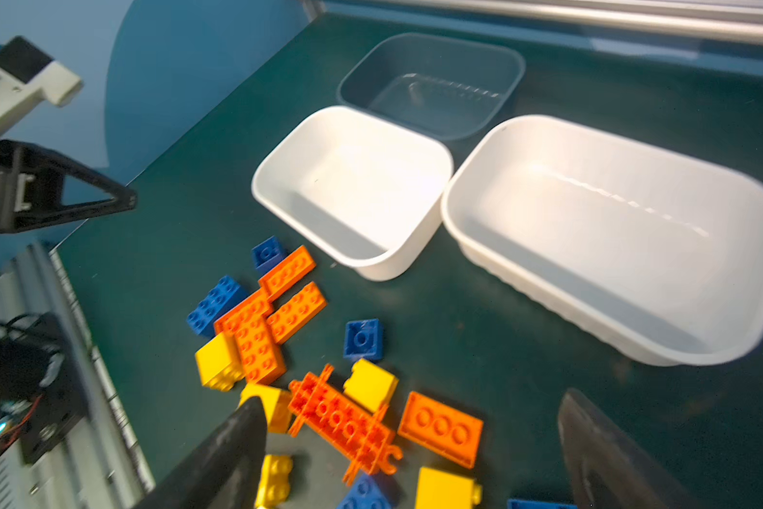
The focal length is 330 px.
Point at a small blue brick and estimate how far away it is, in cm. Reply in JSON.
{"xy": [362, 331], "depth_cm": 32.1}
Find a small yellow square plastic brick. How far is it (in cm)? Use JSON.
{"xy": [446, 493], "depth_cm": 23.1}
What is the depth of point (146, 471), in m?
0.33
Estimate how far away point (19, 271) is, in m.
0.56
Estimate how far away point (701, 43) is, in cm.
39.6
